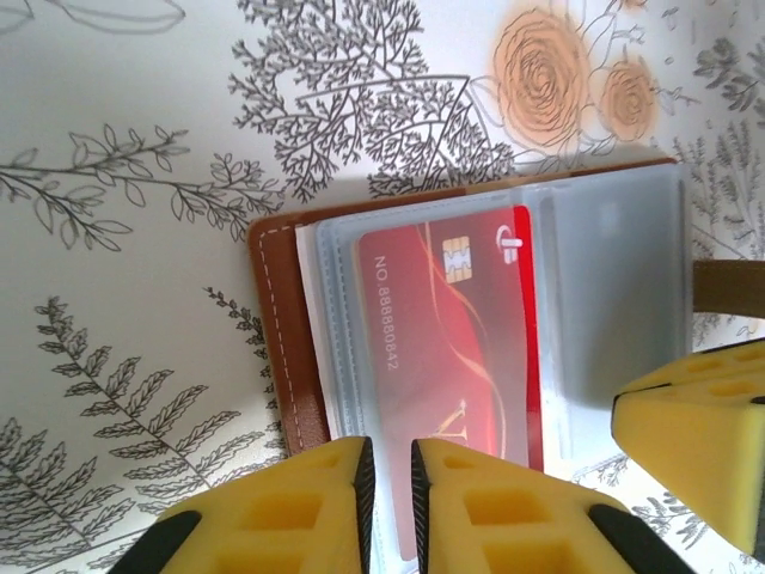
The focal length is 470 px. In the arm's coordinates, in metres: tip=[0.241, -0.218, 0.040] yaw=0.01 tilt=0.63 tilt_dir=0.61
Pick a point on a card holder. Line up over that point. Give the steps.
Card holder: at (282, 341)
Spot straight below the gripper: (353, 426)
Gap right in the picture ≈ -0.014 m
Gap up in the picture ≈ 0.021 m
Picture right, in the arm's axes = (cos(yaw), sin(yaw)) = (cos(0.01), sin(0.01)) = (1.000, 0.010)
Picture up, in the arm's axes = (-sin(yaw), cos(yaw)) = (-0.010, 1.000)
Move = gap right · picture right + gap up · picture up = -0.014 · (1.000, 0.010) + 0.021 · (-0.010, 1.000) = (-0.014, 0.021) m
Goal = tip + move = (0.241, -0.218) + (-0.014, 0.021) = (0.227, -0.197) m
Length of the move = √((-0.014)² + 0.021²) = 0.025 m
Already lined up (within 0.02 m)? 0.025 ≥ 0.02, so no
